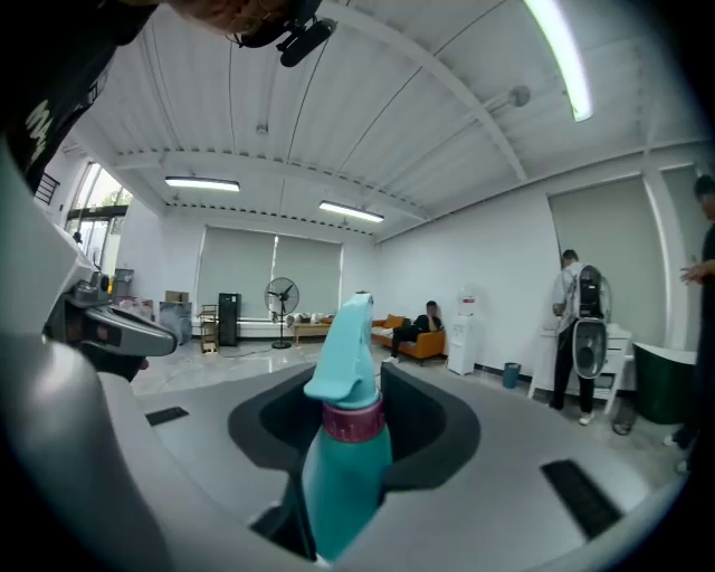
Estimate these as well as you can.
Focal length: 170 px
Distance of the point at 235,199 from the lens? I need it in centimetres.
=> roughly 259.2 cm
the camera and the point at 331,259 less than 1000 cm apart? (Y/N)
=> Y
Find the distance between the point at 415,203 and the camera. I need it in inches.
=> roughly 112.8 in
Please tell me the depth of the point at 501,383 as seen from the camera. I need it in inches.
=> roughly 61.9 in
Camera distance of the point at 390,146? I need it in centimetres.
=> roughly 163.0 cm
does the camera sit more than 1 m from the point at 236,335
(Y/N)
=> Y
